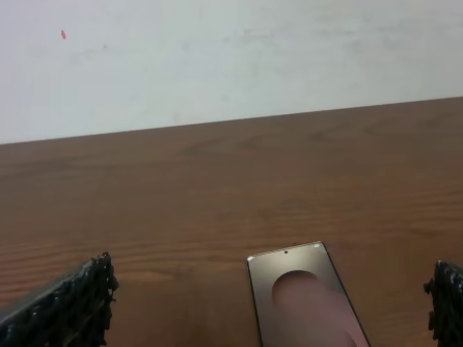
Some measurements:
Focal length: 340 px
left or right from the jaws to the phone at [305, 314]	right
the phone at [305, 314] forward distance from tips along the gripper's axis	0.120 meters
